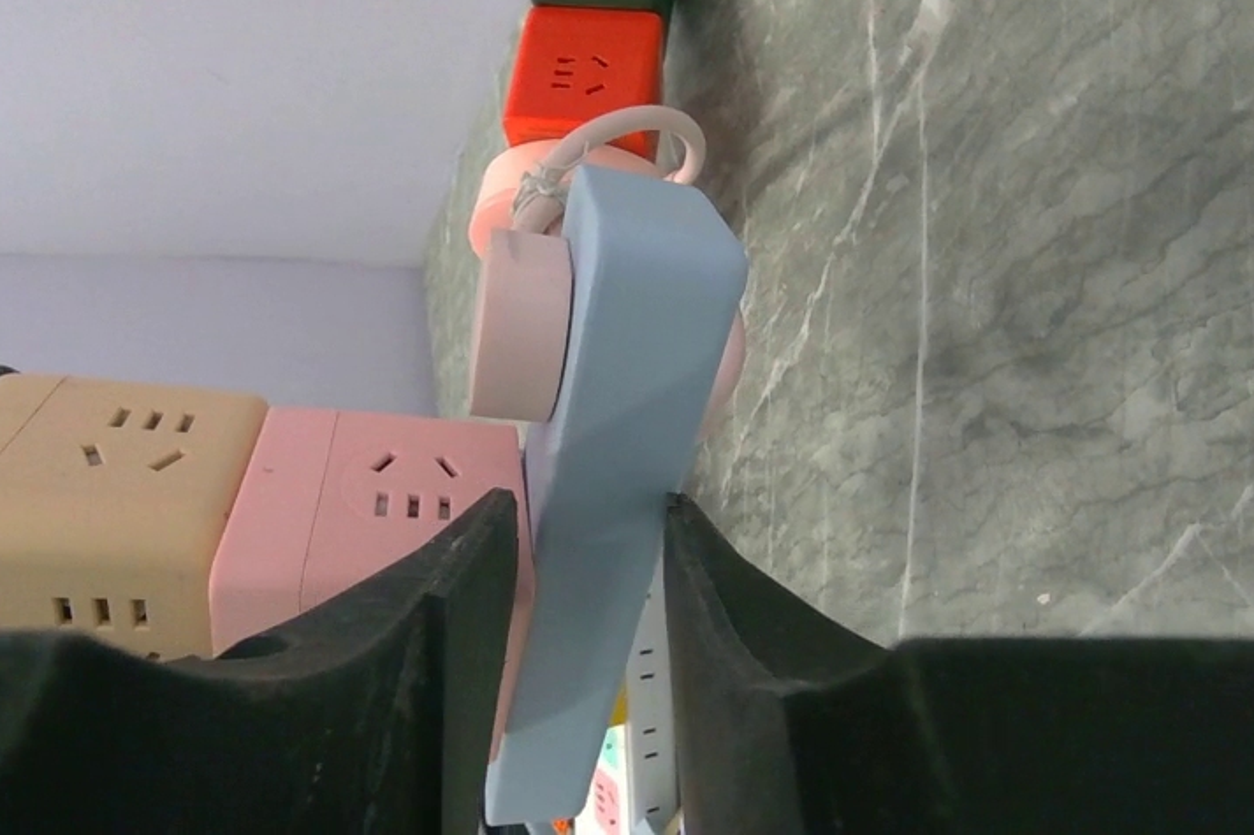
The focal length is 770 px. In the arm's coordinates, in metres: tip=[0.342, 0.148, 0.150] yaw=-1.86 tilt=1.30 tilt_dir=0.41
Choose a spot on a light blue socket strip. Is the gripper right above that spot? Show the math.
Light blue socket strip: pixel (656, 250)
Where the gripper would land: (587, 505)
Offset right in the picture ≈ 0.029 m
Offset up in the picture ≈ 0.045 m
Picture right, in the arm's axes = (cos(yaw), sin(yaw)) = (cos(-1.86), sin(-1.86)) = (-0.285, -0.958)
Picture up, in the arm's axes = (-sin(yaw), cos(yaw)) = (0.958, -0.285)
Move = offset right × picture right + offset up × picture up = 0.029 × (-0.285, -0.958) + 0.045 × (0.958, -0.285) = (0.035, -0.041) m
Target = tip + move = (0.342, 0.148) + (0.035, -0.041) = (0.377, 0.107) m
Length of the move = √(0.035² + (-0.041)²) = 0.054 m
Lined up (within 0.02 m)? 0.054 ≥ 0.02, so no
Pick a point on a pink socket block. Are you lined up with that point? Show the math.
Pink socket block: pixel (363, 479)
Where the gripper would land: (587, 505)
Offset right in the picture ≈ -0.030 m
Offset up in the picture ≈ 0.004 m
Picture right, in the arm's axes = (cos(yaw), sin(yaw)) = (cos(-1.86), sin(-1.86)) = (-0.285, -0.958)
Picture up, in the arm's axes = (-sin(yaw), cos(yaw)) = (0.958, -0.285)
Move = offset right × picture right + offset up × picture up = -0.030 × (-0.285, -0.958) + 0.004 × (0.958, -0.285) = (0.012, 0.028) m
Target = tip + move = (0.342, 0.148) + (0.012, 0.028) = (0.354, 0.176) m
Length of the move = √(0.012² + 0.028²) = 0.030 m
Lined up (within 0.02 m)? 0.030 ≥ 0.02, so no
